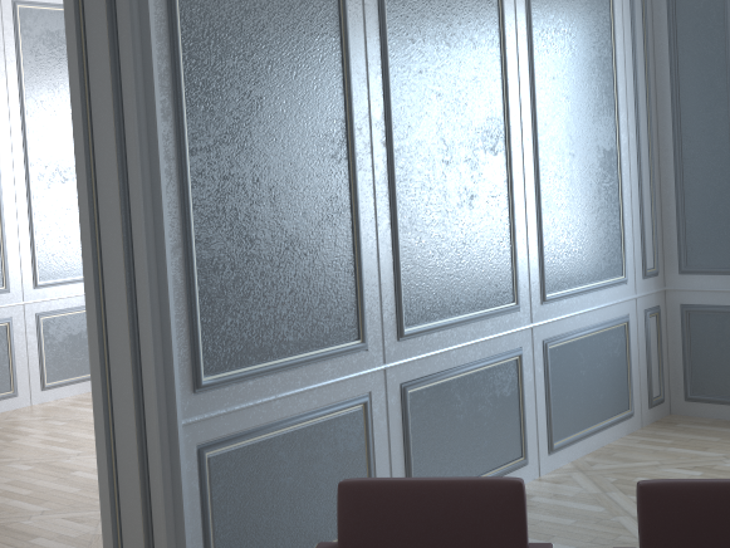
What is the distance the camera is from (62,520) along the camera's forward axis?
4623 mm

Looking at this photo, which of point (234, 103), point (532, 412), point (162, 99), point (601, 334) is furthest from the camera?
point (601, 334)

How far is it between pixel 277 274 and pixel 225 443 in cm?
56

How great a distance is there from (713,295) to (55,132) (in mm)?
4201

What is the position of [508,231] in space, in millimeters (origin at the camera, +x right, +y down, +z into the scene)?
(598, -177, 4674)

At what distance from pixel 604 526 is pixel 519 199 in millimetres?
1381

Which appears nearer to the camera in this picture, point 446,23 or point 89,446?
point 446,23

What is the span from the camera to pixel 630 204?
5.54m

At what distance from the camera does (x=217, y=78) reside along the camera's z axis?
133 inches

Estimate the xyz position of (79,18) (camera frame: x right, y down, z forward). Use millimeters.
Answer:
(-850, -761, 3268)

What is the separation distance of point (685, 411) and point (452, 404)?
2.00 metres

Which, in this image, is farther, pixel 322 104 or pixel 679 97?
pixel 679 97

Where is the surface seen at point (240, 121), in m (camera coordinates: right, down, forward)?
(-0.39, -0.48, 3.46)

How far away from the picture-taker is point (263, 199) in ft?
11.6

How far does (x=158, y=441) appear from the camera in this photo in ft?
10.7

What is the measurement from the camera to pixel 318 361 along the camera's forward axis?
3751mm

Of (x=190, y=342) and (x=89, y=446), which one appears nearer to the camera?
(x=190, y=342)

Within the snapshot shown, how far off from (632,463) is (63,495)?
8.35ft

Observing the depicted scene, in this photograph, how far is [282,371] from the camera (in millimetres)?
3628

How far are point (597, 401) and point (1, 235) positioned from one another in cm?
382

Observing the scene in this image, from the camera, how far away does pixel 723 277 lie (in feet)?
18.6

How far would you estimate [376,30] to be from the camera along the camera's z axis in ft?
13.0

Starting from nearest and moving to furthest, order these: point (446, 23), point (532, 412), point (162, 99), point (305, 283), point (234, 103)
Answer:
1. point (162, 99)
2. point (234, 103)
3. point (305, 283)
4. point (446, 23)
5. point (532, 412)
